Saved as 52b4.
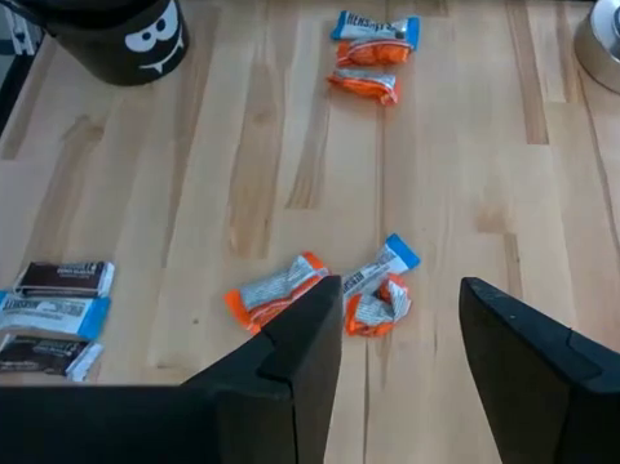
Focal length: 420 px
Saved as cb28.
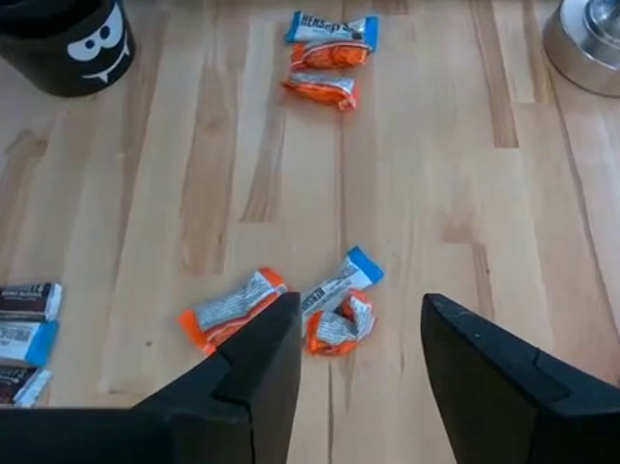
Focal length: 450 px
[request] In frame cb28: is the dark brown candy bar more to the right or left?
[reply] Left
